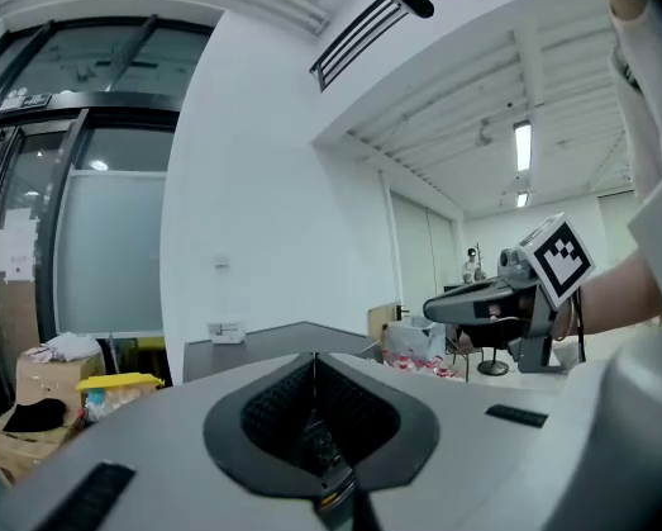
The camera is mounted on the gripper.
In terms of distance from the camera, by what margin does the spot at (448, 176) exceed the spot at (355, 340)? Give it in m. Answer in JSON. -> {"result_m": 2.37}
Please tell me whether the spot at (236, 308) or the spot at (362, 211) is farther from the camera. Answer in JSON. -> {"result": "spot at (362, 211)"}
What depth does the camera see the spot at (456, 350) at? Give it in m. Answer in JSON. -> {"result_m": 1.99}
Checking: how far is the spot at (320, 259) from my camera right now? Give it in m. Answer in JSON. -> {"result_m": 1.62}
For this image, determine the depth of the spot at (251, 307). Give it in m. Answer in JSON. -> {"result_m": 1.20}
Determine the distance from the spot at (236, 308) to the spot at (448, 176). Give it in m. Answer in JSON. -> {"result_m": 3.86}
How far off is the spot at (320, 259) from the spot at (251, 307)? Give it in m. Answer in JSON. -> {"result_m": 0.70}
